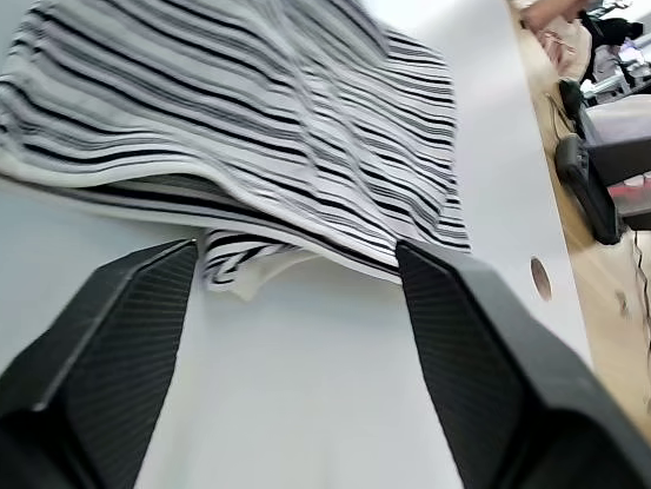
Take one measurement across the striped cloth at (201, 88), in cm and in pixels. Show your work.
Real size ≈ 27.1 cm
Edge pixels: (34, 3), (461, 220)
Size in the image = √((461 - 34)² + (220 - 3)²) = 479 px
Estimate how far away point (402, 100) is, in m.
0.270
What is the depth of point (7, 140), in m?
0.112
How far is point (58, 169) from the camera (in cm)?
11.6
